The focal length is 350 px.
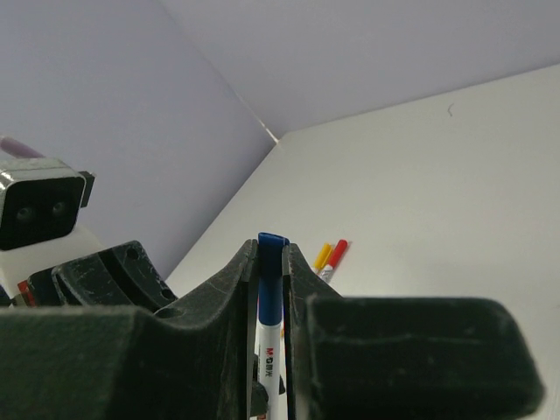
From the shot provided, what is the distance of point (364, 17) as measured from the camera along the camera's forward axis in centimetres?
56.4

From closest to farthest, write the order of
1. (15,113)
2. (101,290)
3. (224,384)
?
(224,384)
(101,290)
(15,113)

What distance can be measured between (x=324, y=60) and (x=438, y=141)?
0.974 feet

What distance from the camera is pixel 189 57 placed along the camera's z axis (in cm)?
83.4

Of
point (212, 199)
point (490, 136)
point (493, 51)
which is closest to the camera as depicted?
point (490, 136)

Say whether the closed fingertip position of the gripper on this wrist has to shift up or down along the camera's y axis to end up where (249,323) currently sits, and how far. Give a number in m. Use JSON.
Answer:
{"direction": "down", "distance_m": 0.020}

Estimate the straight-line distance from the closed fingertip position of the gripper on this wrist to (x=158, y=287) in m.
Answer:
0.092

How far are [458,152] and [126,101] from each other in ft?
2.195

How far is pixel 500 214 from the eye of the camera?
1.162ft

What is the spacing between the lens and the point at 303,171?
715 millimetres

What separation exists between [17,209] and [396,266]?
34.8cm

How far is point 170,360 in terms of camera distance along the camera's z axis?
47mm

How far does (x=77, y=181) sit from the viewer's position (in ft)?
0.629

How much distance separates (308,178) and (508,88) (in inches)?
13.87

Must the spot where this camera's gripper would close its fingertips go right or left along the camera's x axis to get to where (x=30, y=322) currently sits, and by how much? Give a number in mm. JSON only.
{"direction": "left", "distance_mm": 22}

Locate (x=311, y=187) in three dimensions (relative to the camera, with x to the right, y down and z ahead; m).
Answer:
(0.046, -0.037, 0.644)

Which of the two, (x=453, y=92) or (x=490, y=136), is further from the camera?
(x=453, y=92)

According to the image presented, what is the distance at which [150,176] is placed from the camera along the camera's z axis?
780 millimetres

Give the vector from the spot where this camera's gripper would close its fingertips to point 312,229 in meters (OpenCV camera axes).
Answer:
(0.044, 0.018, 0.394)

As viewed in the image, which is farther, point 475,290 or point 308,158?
point 308,158

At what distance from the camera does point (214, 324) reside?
6.2 cm

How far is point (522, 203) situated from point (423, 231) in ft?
0.335

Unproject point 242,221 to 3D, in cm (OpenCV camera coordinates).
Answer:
(-9.2, 3.0, 72.1)

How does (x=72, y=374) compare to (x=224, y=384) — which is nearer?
(x=72, y=374)

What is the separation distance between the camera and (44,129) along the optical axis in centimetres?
65.7

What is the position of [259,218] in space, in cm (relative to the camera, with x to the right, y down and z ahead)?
(-5.4, 2.1, 68.4)

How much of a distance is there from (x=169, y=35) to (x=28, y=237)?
761 mm
